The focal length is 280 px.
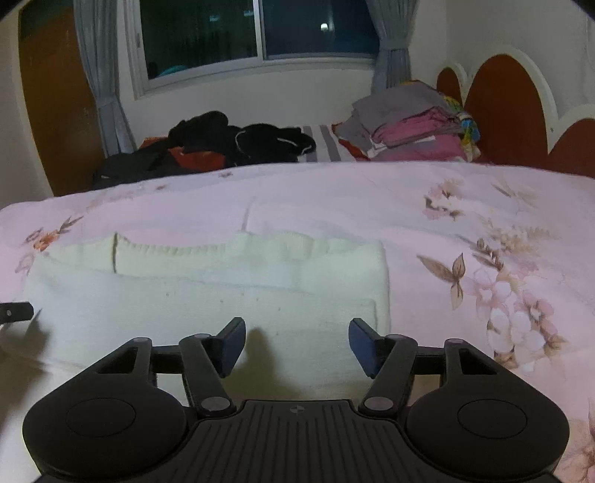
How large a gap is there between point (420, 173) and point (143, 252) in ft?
1.234

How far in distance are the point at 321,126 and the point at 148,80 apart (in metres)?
1.260

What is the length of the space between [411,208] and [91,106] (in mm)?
2227

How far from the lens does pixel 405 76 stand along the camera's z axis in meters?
1.400

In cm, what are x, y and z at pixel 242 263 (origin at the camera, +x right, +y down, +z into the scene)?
(-4.8, 0.6, 24.0)

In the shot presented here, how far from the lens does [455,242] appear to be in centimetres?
25.3

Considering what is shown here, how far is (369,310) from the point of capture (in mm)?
191

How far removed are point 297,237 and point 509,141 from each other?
1232 mm

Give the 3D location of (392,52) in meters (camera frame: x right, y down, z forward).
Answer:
(0.589, -1.260, 1.290)

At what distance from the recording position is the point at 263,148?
106.5 centimetres

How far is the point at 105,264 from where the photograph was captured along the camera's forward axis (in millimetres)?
251

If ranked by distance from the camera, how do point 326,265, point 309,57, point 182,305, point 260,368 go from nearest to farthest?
point 260,368
point 182,305
point 326,265
point 309,57

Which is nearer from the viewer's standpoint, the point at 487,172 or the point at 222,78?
the point at 487,172

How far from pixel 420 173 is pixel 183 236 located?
32.8 centimetres

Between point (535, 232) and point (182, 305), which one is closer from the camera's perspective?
point (182, 305)

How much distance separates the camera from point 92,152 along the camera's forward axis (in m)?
1.592

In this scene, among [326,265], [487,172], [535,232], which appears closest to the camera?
[326,265]

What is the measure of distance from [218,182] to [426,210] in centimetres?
28.7

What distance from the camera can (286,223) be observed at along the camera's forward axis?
0.284 meters

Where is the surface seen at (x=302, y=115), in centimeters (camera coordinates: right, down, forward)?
(3.9, -91.7, 164.1)

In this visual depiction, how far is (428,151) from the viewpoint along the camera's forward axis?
1.029 metres

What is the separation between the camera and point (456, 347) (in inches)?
3.09

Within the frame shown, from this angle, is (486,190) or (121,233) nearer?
(121,233)
